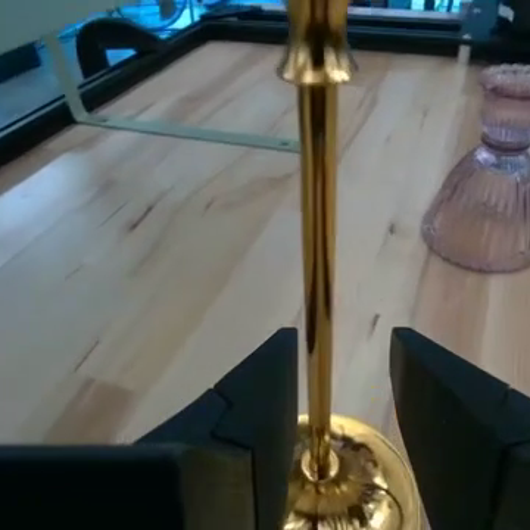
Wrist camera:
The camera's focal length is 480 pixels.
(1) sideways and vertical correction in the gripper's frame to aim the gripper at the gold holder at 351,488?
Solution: right: 0.5 cm, down: 6.3 cm
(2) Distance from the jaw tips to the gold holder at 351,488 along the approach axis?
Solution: roughly 2.4 cm
